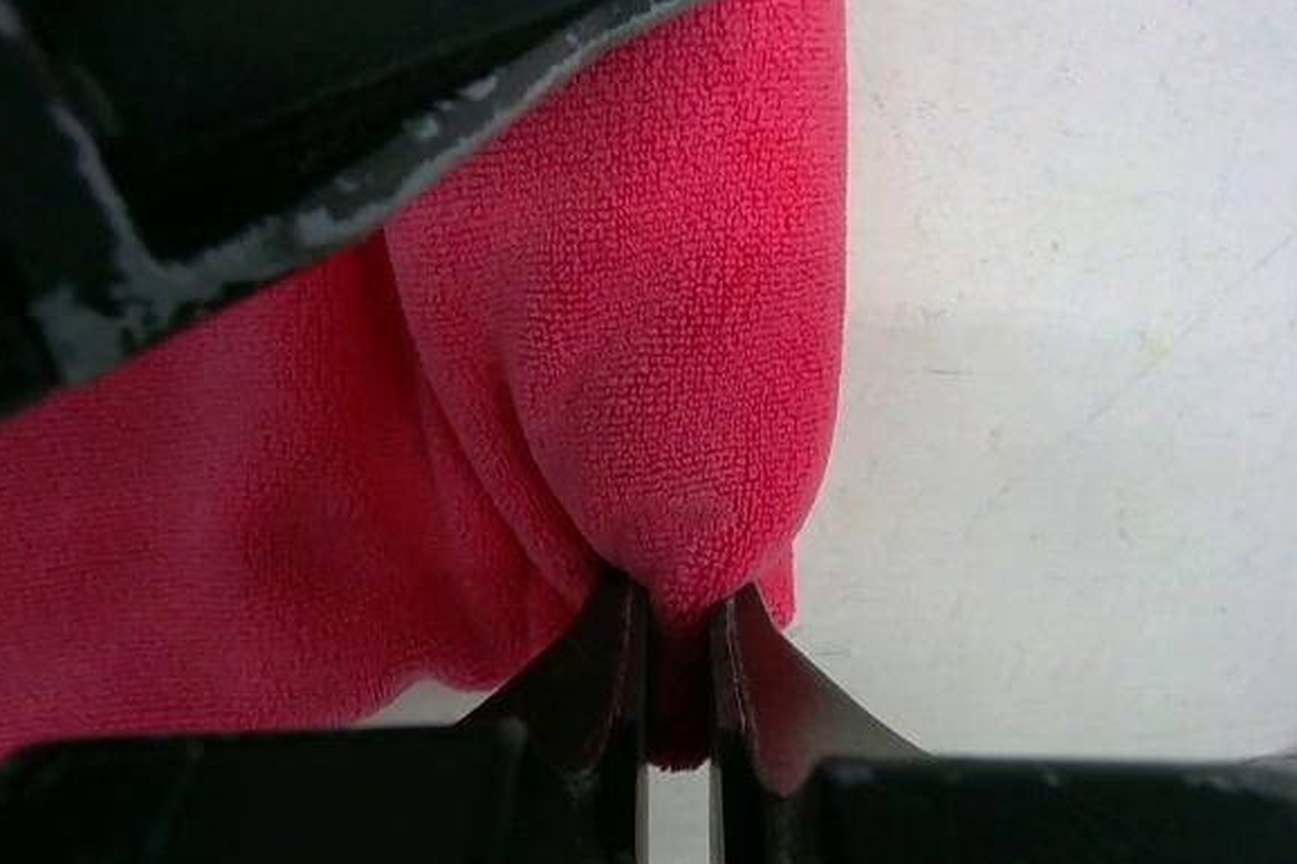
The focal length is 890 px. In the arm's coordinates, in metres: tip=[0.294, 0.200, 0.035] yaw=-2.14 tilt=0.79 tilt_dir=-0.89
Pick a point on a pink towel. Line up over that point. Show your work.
Pink towel: pixel (369, 483)
Spot straight below the gripper: (640, 545)
Offset right in the picture ≈ -0.049 m
Offset up in the picture ≈ 0.017 m
Picture right, in the arm's axes = (cos(yaw), sin(yaw)) = (cos(-2.14), sin(-2.14)) = (-0.539, -0.842)
Picture up, in the arm's axes = (-sin(yaw), cos(yaw)) = (0.842, -0.539)
Move = offset right × picture right + offset up × picture up = -0.049 × (-0.539, -0.842) + 0.017 × (0.842, -0.539) = (0.041, 0.032) m
New position = tip + move = (0.294, 0.200) + (0.041, 0.032) = (0.335, 0.232) m
Length of the move = √(0.041² + 0.032²) = 0.052 m
Lined up to begin with (within 0.02 m)? 0.052 ≥ 0.02, so no
